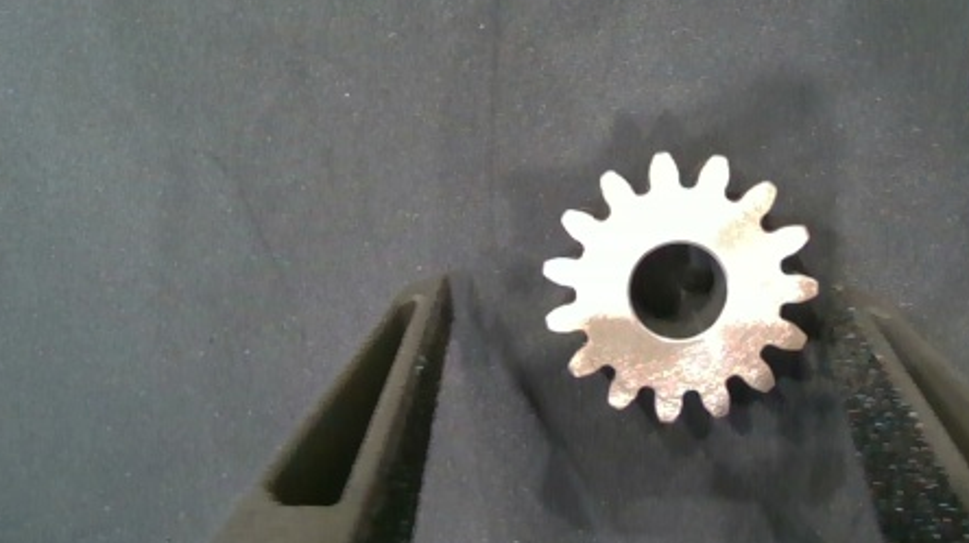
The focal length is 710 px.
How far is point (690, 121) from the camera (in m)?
0.128
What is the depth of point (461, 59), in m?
0.129
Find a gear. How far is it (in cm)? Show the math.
Position in the image: (673, 347)
Endpoints: (663, 153), (693, 391)
Span in the image = sqrt((693 - 663)**2 + (391 - 153)**2) = 240 px
Physical span ~ 3.8 cm
Depth = focal length * physical span / span in the image = 710 * 3.8 / 240 = 11.2 cm
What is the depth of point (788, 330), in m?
0.112
